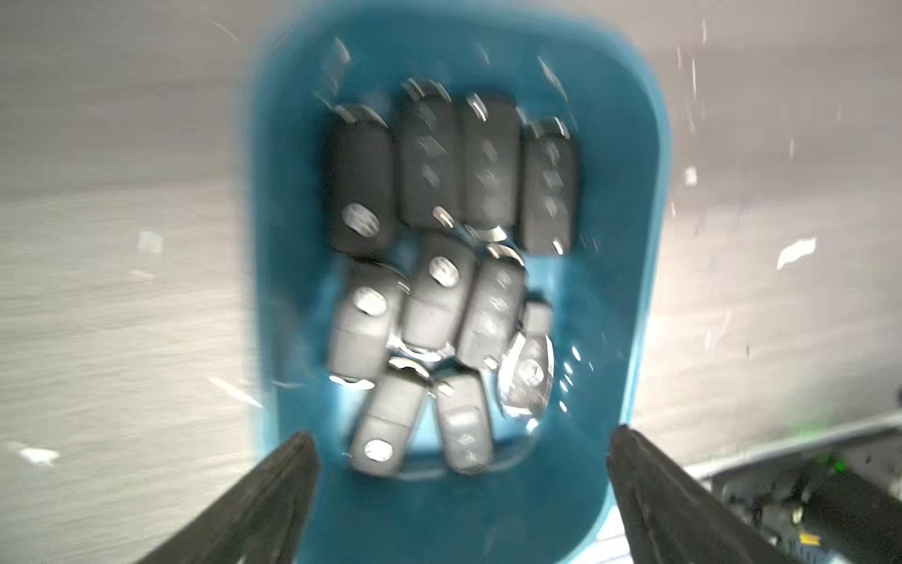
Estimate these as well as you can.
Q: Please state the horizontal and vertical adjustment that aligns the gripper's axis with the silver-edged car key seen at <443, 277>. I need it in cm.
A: left by 0.7 centimetres, up by 1.0 centimetres
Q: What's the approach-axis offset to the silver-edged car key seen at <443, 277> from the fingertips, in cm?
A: around 8.7 centimetres
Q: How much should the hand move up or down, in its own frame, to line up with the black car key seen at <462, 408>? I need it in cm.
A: down by 5.7 centimetres
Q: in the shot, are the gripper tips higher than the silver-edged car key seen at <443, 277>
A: no
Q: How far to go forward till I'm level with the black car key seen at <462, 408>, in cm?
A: around 6.5 centimetres
